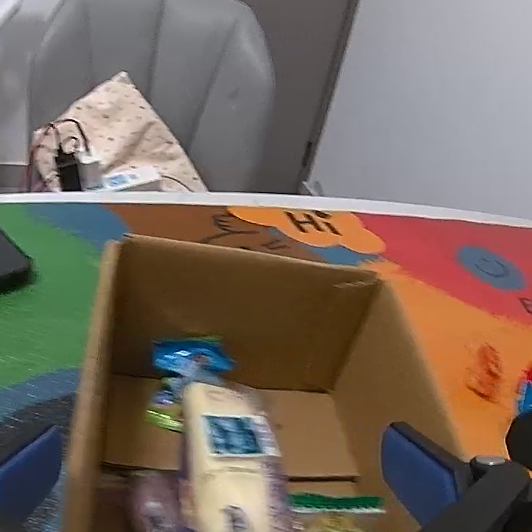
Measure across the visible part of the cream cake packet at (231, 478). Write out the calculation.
Real size ≈ 4.6 cm
Edges: (183, 485), (283, 471)
Size in the image = √((283 - 183)² + (485 - 471)²) = 101 px
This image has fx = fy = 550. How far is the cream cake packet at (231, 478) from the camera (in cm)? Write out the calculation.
Depth = focal length · real size / size in the image = 550 · 4.6 / 101 = 25.0 cm
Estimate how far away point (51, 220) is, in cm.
48.0
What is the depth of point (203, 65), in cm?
103.3
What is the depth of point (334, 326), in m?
0.325
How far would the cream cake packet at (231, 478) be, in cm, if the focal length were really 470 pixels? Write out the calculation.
Depth = focal length · real size / size in the image = 470 · 4.6 / 101 = 21.4 cm
